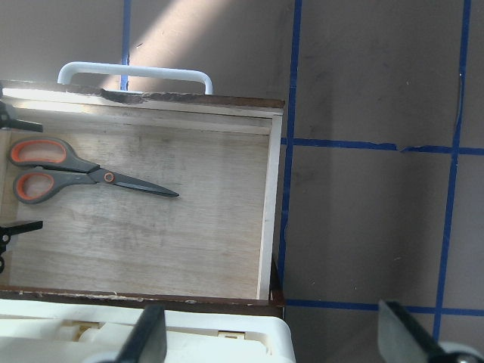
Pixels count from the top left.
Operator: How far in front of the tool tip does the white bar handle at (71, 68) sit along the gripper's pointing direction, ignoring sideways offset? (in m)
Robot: 0.224
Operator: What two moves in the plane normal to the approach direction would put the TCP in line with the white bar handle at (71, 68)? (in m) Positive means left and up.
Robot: (0.195, 0.156)
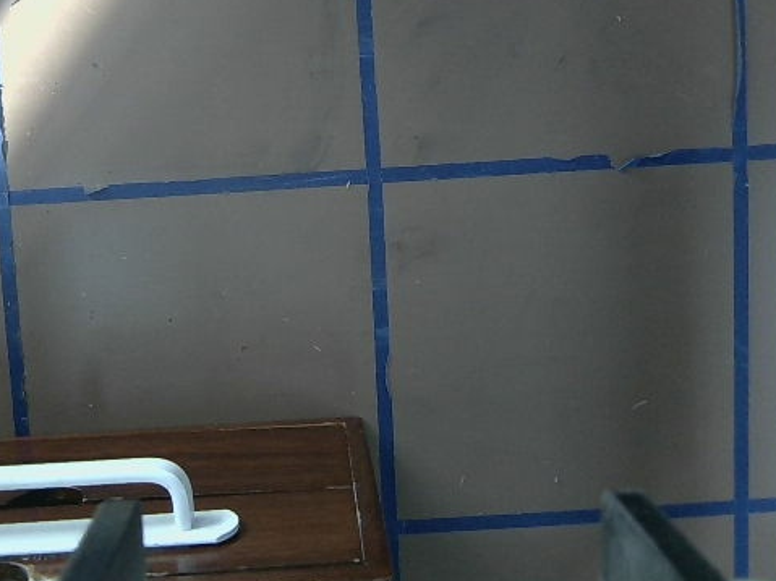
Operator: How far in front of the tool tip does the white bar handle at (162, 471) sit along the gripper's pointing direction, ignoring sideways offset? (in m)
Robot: 0.169
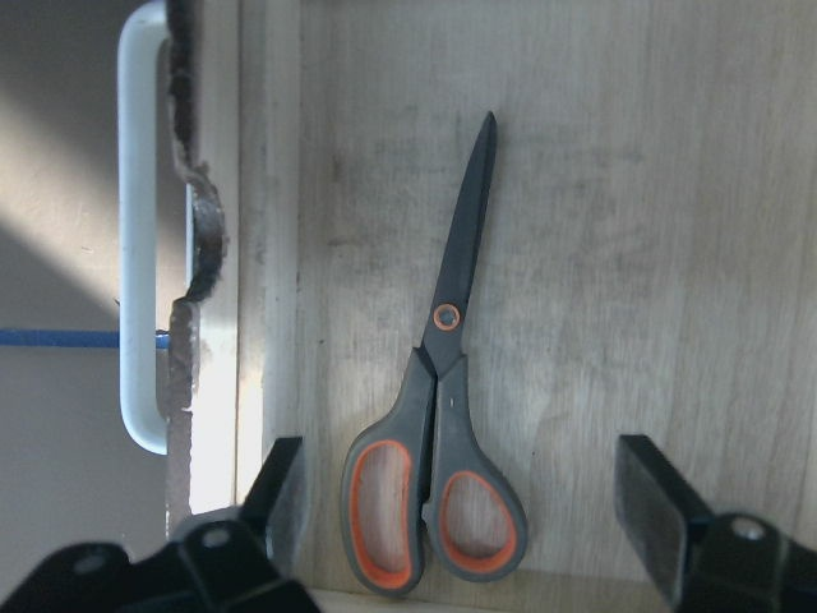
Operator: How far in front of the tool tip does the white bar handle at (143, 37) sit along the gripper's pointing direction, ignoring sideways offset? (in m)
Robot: 0.073
